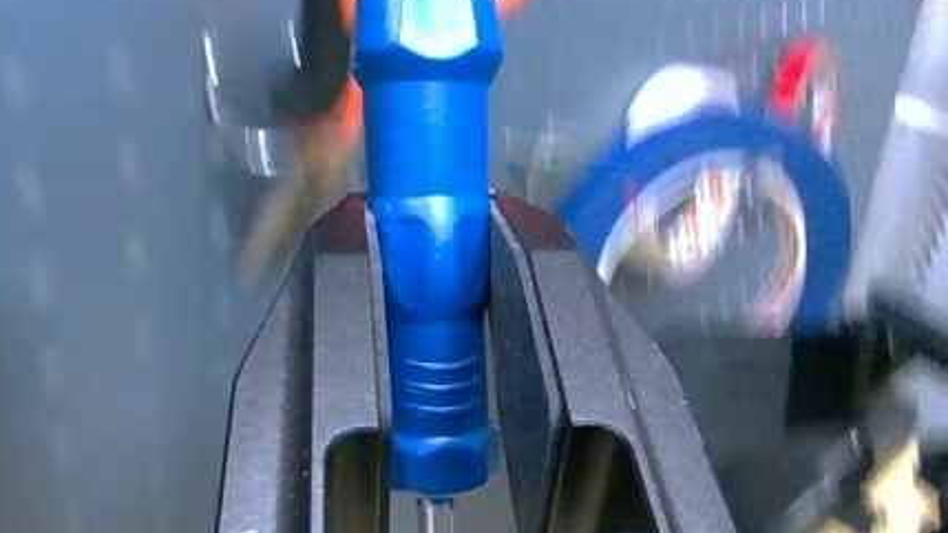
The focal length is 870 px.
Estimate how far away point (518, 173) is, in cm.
24.7
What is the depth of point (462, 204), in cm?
12.2
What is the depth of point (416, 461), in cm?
12.0
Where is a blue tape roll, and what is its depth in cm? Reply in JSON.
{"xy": [593, 202], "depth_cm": 26.7}
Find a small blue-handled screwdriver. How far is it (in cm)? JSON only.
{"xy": [427, 9], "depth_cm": 11.8}
